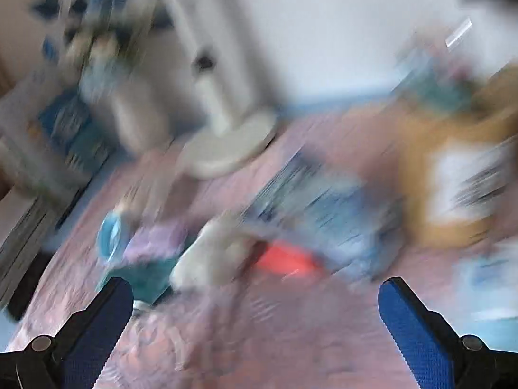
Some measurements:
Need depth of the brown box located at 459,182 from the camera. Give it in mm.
Measured from the camera, the brown box located at 459,182 is 164 millimeters away.

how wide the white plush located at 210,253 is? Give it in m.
For the white plush located at 210,253, the width is 0.080 meters.

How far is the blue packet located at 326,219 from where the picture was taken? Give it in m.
Seen from the camera, the blue packet located at 326,219 lies at a depth of 0.228 meters.

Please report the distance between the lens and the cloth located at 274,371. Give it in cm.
The cloth located at 274,371 sits 20.0 centimeters from the camera.

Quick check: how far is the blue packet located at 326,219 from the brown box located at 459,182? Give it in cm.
distance from the blue packet located at 326,219 to the brown box located at 459,182 is roughly 10.8 centimeters

